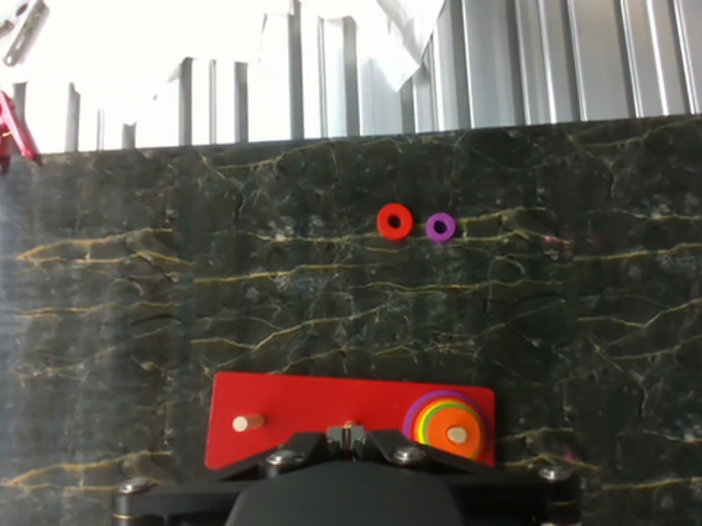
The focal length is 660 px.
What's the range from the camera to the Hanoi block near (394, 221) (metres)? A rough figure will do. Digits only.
0.45

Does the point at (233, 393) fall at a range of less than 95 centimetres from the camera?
Yes.

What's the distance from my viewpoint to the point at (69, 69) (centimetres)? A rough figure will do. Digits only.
48

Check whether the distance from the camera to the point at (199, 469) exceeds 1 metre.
No.

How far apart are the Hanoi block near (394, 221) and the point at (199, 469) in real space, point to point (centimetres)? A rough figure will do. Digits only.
21

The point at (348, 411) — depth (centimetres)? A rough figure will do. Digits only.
42

